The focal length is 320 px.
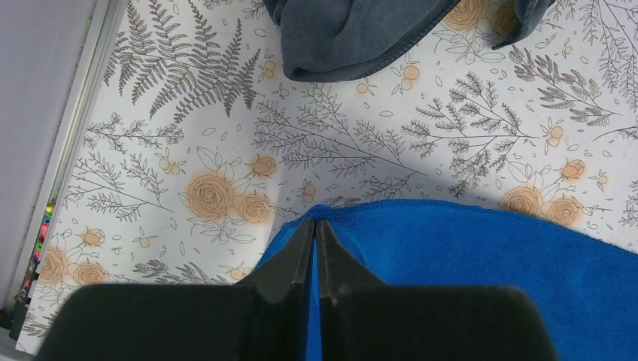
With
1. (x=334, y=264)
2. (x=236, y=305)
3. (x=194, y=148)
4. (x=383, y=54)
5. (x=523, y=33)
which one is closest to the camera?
(x=236, y=305)

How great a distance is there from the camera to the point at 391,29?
0.234m

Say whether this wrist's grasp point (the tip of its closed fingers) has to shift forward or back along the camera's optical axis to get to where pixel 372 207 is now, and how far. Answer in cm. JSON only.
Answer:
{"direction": "forward", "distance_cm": 13.4}

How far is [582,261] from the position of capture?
29.8 cm

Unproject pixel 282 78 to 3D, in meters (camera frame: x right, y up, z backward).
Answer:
(-0.032, 0.087, -0.268)

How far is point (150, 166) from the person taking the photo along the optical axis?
0.282 m

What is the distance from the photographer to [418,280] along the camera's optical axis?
30.4 cm

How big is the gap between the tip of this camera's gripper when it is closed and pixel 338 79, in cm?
15.0

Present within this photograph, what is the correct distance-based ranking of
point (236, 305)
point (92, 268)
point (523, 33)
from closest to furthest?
point (236, 305) → point (523, 33) → point (92, 268)

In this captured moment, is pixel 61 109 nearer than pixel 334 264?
No

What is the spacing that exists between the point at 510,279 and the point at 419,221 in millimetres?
107

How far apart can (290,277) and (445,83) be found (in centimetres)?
24.4

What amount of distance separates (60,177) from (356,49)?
0.317 metres

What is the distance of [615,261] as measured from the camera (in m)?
0.296

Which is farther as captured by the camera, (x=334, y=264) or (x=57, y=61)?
(x=57, y=61)

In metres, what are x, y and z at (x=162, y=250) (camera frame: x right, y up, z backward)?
(-0.146, -0.062, -0.297)

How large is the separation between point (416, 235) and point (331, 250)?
0.209m

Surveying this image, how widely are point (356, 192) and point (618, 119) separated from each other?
0.234 meters

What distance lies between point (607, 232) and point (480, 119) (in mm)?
164

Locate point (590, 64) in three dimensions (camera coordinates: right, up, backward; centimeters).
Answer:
(22.5, 10.0, -26.8)

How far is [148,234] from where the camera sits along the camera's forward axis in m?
0.294

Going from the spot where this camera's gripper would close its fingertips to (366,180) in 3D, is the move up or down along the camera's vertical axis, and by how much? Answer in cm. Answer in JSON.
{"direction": "up", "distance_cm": 2.2}

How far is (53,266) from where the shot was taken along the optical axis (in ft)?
0.981

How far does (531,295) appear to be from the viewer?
0.305m

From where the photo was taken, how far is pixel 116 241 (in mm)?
295

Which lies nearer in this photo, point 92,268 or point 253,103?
point 253,103

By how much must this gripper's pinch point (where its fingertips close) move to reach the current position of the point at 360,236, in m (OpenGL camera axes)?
(0.039, -0.028, -0.141)
